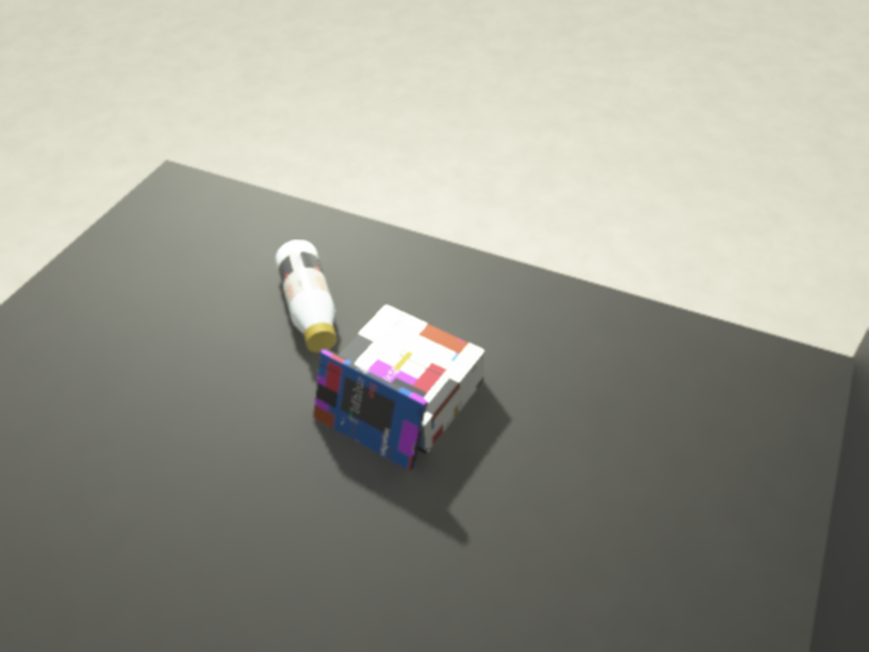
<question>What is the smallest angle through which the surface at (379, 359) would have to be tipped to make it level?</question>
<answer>0 deg</answer>
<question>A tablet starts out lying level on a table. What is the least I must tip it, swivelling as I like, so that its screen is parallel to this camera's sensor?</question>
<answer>43 deg</answer>
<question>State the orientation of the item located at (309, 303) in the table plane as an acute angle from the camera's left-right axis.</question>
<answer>72 deg</answer>
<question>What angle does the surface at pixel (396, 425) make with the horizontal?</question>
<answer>69 deg</answer>
